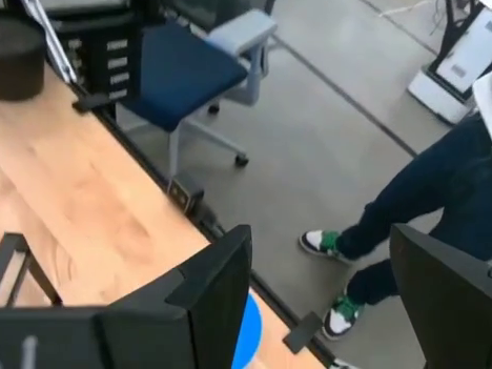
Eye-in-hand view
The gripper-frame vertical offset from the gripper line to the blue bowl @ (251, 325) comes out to 10 inches down.
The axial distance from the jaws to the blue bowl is 9 inches.
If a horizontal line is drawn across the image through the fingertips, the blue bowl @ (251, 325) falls below it.
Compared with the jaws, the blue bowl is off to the left.
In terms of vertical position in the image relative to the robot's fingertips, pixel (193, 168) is further up.
